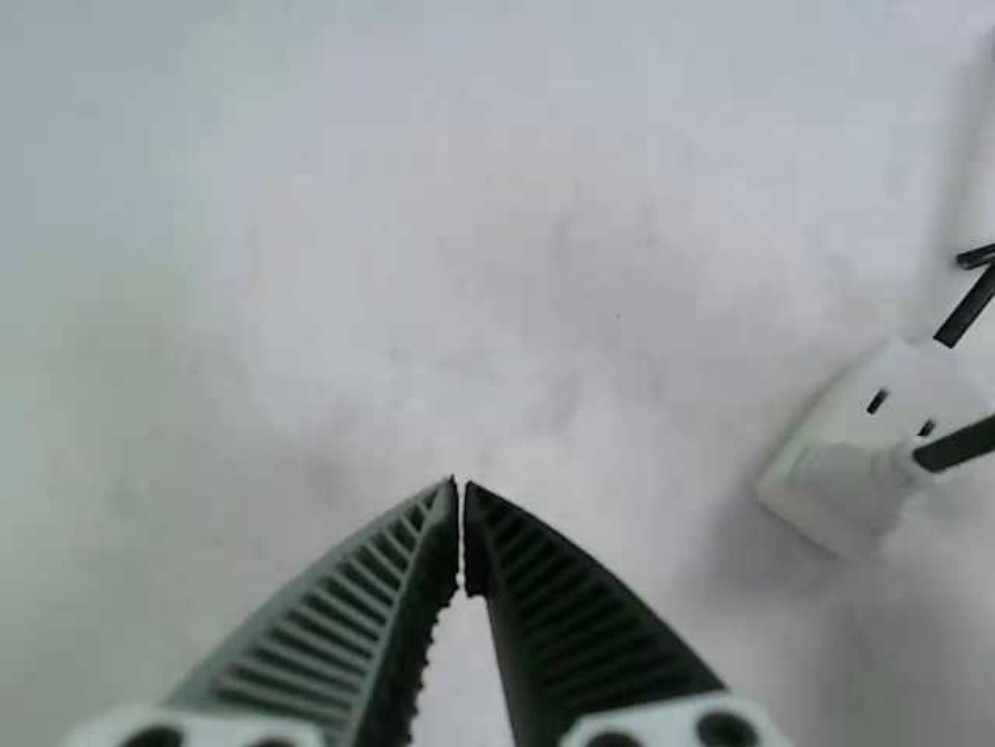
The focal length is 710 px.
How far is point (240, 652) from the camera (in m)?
0.085
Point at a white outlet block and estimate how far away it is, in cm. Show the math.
Position in the image: (899, 388)
Edges: (796, 528), (951, 350)
Size in the image = sqrt((951 - 796)^2 + (528 - 350)^2) = 236 px
Physical size ≈ 5.5 cm
Distance = focal length * physical size / size in the image = 710 * 5.5 / 236 = 16.5 cm
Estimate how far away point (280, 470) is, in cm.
17.3
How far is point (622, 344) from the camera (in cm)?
17.1
